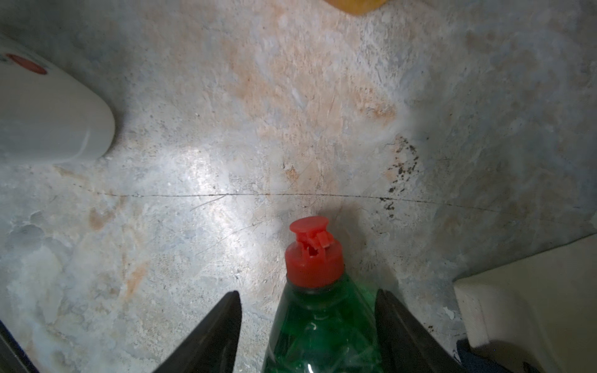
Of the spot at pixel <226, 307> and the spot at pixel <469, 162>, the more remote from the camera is the spot at pixel <469, 162>.
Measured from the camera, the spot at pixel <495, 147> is 12.6 cm away.
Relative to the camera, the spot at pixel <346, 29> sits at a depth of 11.3 cm.
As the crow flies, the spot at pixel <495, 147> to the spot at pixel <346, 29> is 11.0 cm.
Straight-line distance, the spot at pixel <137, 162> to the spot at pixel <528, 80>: 23.1 cm.
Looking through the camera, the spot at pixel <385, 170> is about 12.7 cm away.
